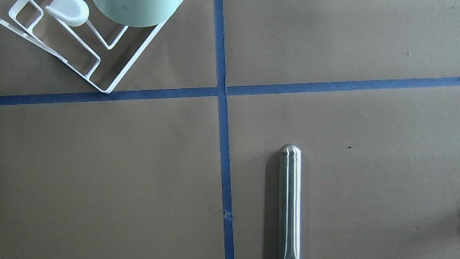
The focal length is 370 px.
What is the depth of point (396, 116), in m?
0.41
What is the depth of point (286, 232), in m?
0.39
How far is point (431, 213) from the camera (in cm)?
40.7
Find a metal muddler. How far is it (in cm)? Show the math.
Pixel: (292, 256)
Opposite edges: (278, 236), (300, 236)
Span in the image = 300 - 278 = 22 px
Actual span ≈ 2.2 cm
Depth = focal length * actual span / span in the image = 370 * 2.2 / 22 = 37.0 cm
